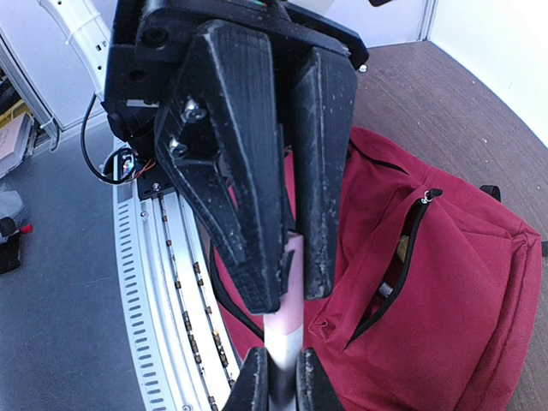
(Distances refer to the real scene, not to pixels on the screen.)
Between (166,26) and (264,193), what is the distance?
0.050 metres

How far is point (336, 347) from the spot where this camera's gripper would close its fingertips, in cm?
17.6

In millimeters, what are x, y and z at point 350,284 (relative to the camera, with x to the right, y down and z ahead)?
(73, 81, 279)

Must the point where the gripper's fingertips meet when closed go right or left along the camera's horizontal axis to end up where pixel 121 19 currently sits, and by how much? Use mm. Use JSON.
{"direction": "left", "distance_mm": 47}

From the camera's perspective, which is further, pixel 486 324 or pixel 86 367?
pixel 86 367

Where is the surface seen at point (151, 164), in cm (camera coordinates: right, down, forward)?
(-20.3, -6.3, 43.6)

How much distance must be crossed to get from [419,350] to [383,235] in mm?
127

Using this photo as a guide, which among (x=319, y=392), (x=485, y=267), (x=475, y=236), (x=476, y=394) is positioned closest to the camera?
(x=319, y=392)

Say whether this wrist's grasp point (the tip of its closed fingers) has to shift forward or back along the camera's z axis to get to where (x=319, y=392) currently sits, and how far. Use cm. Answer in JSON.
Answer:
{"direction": "back", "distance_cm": 2.9}

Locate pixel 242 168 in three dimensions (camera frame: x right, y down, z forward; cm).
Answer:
(-0.9, -0.9, 7.0)

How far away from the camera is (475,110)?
1.615ft

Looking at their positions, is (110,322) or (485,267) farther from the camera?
(110,322)

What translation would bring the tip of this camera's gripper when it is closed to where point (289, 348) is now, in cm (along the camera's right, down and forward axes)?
(0.2, -1.0, -1.0)

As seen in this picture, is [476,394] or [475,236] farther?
[475,236]

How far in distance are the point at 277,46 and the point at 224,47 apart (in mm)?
21

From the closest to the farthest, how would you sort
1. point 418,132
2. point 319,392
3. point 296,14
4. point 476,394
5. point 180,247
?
point 319,392
point 296,14
point 476,394
point 180,247
point 418,132

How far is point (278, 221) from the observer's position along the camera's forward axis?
0.074 meters

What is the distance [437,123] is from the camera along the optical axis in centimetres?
47.2

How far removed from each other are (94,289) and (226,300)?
0.711 feet

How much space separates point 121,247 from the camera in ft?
1.227

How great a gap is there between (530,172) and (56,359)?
843 mm

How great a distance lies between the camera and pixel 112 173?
0.454 metres

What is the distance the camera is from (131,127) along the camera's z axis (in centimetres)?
36.0

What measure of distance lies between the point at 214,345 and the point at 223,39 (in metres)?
0.322

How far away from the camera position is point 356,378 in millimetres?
240

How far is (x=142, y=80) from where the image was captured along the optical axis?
0.087 m

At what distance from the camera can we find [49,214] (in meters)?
0.413
